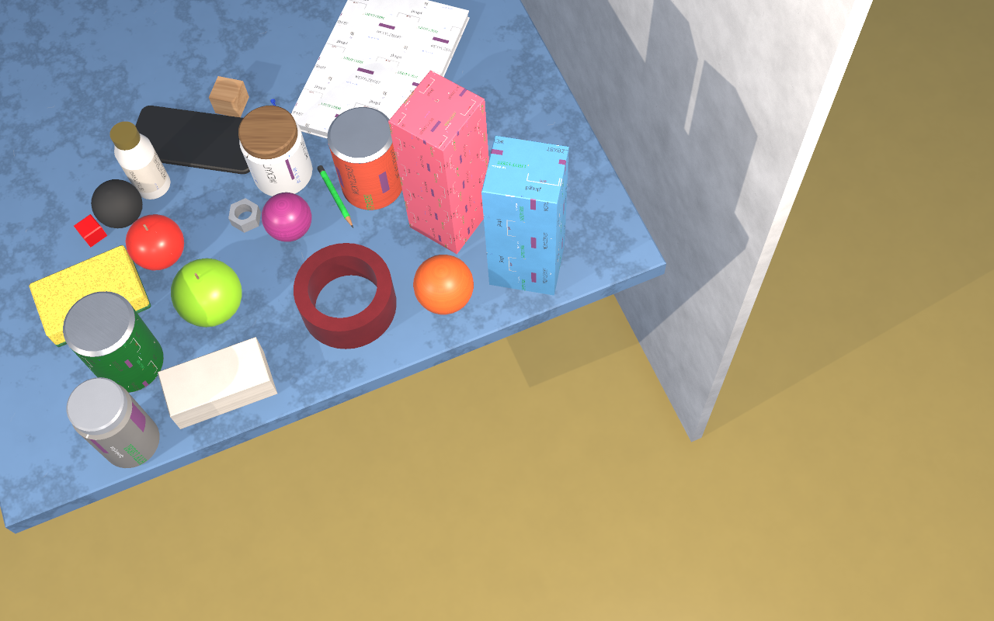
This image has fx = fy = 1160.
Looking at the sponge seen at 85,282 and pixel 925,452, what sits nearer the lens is the sponge seen at 85,282.
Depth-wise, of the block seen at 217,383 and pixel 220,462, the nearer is the block seen at 217,383.
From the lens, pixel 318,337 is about four feet away.
